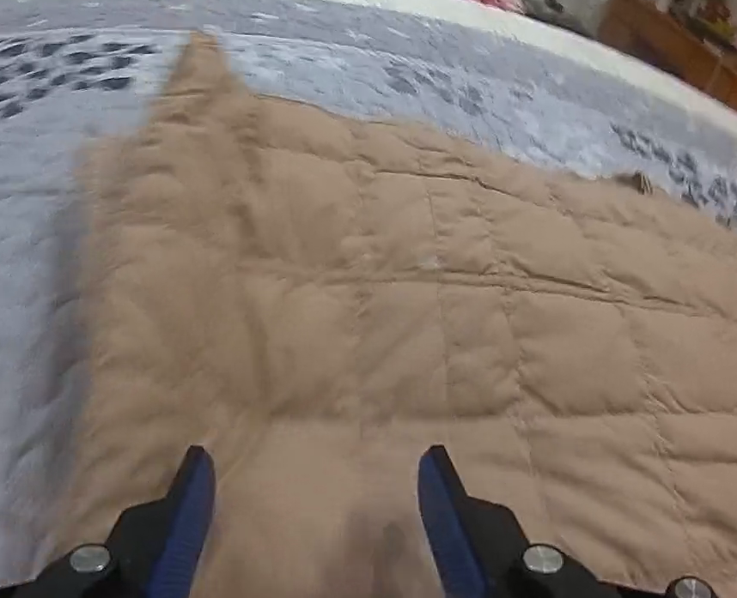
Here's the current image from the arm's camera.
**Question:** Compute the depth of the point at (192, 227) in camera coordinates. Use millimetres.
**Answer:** 175 millimetres.

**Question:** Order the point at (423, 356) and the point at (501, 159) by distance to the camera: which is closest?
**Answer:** The point at (423, 356).

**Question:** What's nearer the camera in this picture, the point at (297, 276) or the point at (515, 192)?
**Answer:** The point at (297, 276).

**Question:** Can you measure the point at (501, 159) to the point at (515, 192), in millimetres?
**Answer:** 30 millimetres.

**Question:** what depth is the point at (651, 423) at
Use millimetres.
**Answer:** 183 millimetres.

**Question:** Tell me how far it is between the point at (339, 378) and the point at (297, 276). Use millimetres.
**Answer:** 44 millimetres.

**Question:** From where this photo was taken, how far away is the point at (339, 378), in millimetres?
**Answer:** 168 millimetres.

